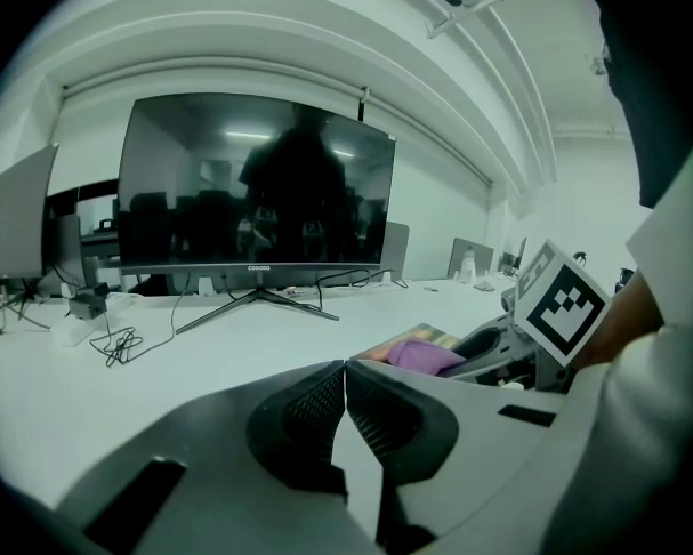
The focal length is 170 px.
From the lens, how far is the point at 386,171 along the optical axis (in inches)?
15.30

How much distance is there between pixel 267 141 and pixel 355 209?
23.4 cm

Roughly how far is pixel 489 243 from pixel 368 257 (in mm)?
1955

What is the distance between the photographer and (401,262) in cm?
69.6

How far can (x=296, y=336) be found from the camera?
304mm

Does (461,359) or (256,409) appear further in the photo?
(461,359)

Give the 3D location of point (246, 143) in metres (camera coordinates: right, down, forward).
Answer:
(-0.183, -0.248, 0.241)

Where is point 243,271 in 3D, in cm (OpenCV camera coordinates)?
(-20.7, -1.3, 31.6)

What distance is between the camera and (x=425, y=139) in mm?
941

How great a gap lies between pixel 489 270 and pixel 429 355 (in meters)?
1.622

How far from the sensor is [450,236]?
4.255 ft

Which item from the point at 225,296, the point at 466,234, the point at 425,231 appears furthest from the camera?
the point at 466,234

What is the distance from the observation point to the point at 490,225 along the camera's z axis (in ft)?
5.154

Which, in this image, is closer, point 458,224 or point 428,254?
point 428,254

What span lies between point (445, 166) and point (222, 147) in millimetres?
1456

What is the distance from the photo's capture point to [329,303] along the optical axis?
1.528 feet

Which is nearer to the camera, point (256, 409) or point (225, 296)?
point (256, 409)

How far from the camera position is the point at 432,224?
115.0 cm

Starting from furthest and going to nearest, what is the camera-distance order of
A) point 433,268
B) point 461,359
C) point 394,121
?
point 433,268 → point 394,121 → point 461,359

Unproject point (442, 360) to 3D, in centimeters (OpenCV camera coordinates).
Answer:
(11.2, 9.6, 17.5)

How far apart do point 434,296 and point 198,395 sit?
0.694 meters

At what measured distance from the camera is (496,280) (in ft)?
3.628

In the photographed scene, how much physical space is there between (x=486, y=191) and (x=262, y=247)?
7.428ft
